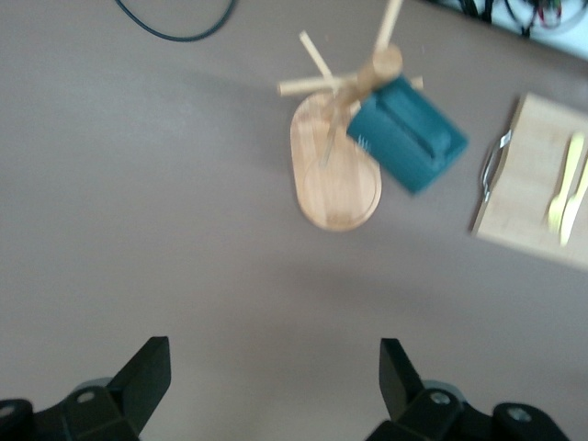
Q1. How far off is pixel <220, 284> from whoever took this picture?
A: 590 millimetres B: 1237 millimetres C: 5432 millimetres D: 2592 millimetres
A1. A

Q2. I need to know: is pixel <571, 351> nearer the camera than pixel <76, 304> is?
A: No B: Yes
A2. A

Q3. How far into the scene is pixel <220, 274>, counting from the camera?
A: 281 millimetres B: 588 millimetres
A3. B

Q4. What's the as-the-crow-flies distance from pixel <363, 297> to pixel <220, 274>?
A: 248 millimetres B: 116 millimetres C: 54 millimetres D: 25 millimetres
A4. A

